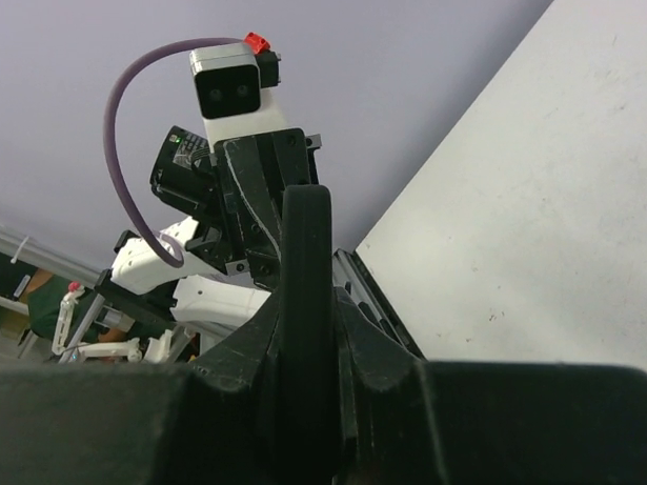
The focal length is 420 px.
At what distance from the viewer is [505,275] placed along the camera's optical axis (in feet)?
1.78

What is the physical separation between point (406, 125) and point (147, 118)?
481mm

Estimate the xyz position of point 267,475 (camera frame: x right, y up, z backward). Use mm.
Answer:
(-10, -42, -74)

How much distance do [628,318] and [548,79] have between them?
16.31 inches

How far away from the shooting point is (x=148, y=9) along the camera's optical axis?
2.058ft

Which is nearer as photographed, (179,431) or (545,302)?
(179,431)

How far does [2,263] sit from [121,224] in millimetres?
311

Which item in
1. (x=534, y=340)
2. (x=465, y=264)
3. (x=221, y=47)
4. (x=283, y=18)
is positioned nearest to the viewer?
(x=221, y=47)

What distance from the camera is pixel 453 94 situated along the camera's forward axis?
2.684 feet

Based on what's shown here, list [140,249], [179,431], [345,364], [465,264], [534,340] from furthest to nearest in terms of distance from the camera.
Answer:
[465,264], [140,249], [534,340], [345,364], [179,431]

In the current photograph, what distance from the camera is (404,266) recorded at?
71.3cm

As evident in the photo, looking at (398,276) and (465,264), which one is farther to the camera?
(398,276)

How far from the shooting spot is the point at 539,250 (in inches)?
20.43

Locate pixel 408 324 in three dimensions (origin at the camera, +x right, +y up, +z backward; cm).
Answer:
(13.2, -12.7, -64.2)

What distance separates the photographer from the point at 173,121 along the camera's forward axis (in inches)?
27.95

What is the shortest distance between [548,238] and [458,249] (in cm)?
13.9

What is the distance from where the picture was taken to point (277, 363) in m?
0.08

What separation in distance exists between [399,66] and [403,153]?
0.17 meters

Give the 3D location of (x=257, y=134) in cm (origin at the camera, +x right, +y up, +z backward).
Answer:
(-4.4, 7.2, -27.6)

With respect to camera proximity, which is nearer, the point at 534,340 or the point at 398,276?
the point at 534,340

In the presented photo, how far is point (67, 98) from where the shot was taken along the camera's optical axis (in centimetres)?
65.2

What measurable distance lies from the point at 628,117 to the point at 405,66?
1.266 ft

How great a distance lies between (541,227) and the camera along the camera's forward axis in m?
0.53
